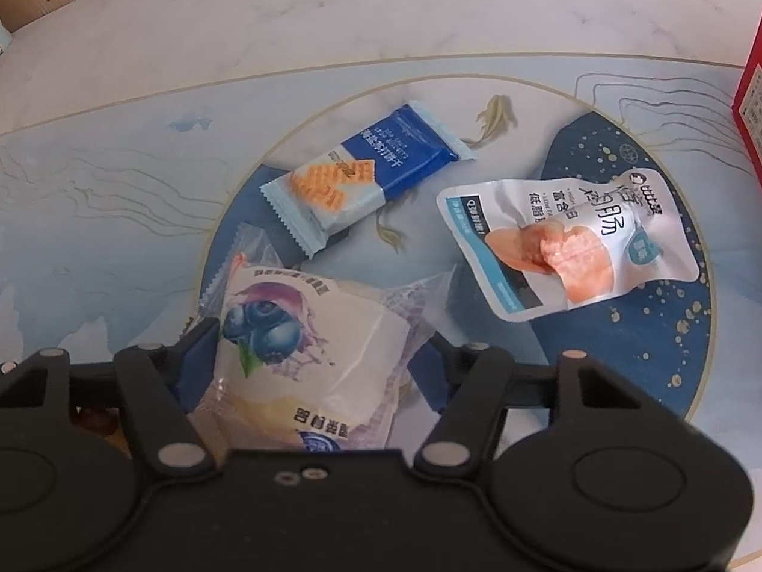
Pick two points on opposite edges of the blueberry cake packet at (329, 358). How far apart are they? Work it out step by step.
True size ≈ 5.6 cm
Endpoints: (220, 332), (408, 377)
Apparent size = √((408 - 220)² + (377 - 332)²) = 193 px
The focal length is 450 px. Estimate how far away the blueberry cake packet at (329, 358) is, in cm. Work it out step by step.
Depth = focal length · true size / apparent size = 450 · 5.6 / 193 = 13.1 cm
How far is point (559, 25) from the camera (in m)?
0.259
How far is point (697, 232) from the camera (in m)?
0.157
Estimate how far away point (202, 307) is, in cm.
20.7
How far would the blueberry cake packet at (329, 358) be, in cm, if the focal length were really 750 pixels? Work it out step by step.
Depth = focal length · true size / apparent size = 750 · 5.6 / 193 = 21.8 cm
